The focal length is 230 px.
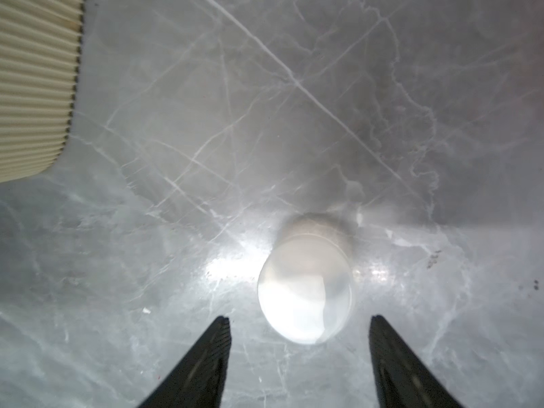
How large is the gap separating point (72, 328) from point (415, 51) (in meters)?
0.312

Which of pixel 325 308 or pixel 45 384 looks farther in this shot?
pixel 45 384

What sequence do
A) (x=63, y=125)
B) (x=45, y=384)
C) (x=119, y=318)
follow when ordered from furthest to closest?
1. (x=45, y=384)
2. (x=119, y=318)
3. (x=63, y=125)

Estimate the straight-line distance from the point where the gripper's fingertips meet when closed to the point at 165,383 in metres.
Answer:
0.049

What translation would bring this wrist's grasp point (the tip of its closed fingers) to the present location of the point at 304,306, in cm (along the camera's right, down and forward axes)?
(0.7, -0.1, 1.8)

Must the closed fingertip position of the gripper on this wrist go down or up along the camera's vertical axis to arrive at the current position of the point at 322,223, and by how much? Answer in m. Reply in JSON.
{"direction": "up", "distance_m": 0.038}

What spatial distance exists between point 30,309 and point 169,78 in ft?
0.745

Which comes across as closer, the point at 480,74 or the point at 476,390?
the point at 480,74

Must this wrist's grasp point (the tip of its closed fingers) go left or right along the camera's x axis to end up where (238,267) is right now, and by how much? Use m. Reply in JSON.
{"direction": "left", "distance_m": 0.031}

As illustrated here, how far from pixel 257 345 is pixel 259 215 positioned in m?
0.095

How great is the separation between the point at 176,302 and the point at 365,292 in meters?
0.136

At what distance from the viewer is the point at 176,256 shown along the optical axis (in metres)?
0.169

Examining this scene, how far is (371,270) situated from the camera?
13.7 centimetres

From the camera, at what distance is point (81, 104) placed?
15.6 cm

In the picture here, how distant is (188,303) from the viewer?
177mm

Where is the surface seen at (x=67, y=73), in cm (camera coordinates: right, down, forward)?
(-12.0, -7.2, 14.5)

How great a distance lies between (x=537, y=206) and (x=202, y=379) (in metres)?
0.171

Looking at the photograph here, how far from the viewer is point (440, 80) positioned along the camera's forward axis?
0.104 metres

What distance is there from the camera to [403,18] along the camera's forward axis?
10.2 cm

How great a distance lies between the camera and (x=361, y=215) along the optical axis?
130 mm

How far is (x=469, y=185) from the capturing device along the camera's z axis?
0.112m

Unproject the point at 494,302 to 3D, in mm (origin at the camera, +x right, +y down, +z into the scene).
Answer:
(131, 54, 123)

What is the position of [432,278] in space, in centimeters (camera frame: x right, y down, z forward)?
(9.6, 4.1, 12.9)

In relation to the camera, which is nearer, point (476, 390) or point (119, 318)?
point (476, 390)

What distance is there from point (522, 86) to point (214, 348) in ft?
0.563

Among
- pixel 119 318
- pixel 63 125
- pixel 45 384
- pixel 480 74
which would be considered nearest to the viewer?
pixel 480 74

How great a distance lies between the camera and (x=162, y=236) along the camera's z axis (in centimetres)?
16.7
